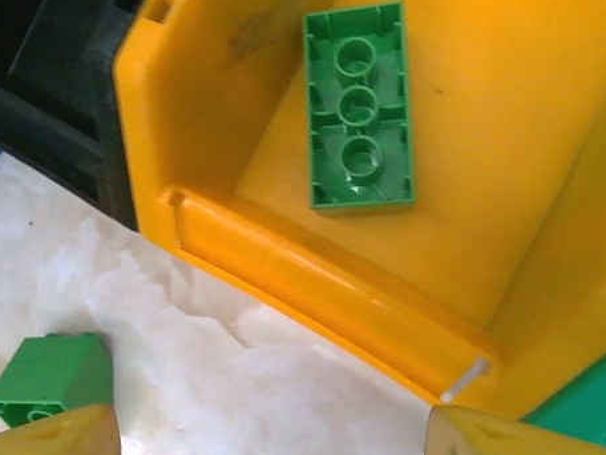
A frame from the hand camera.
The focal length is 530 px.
Query: What direction should the gripper shift laterally to get closer to the yellow-orange bin @ (542,242)?
Result: right
Query: As the camera sees it, how much left or right, up or down, and forward or back does the yellow-orange bin @ (542,242) need to travel to get to the green brick @ (59,374)? In millimetres, please. Use signs: + is right and up and forward.
Result: [-156, -47, +27]
